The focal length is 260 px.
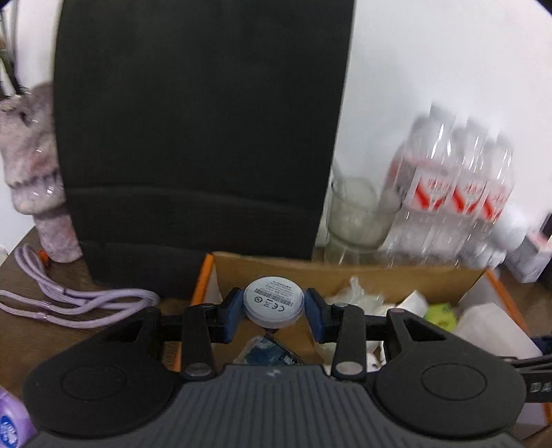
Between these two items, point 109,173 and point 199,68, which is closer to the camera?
point 199,68

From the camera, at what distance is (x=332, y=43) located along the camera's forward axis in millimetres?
134

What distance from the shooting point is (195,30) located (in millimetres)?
133

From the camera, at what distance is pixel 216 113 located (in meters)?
0.167

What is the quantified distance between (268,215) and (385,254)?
202mm

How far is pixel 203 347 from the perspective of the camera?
0.230 feet

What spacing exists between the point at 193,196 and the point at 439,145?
0.274 metres

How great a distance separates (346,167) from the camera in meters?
0.306

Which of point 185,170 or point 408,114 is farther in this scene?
point 408,114

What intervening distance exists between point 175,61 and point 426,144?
0.881 ft

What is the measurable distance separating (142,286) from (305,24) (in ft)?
0.949

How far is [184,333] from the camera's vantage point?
0.078 m

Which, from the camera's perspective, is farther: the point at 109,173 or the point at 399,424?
the point at 109,173

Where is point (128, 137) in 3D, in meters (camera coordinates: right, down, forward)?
(-0.118, -0.076, 0.173)

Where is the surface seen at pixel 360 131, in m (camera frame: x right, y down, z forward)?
(0.100, -0.118, 0.276)

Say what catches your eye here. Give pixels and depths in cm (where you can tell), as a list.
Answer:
- tall black panel (200, 131): 17.4 cm
- lilac coiled cable (108, 298)

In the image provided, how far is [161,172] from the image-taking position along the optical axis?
192 mm

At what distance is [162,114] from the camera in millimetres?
166
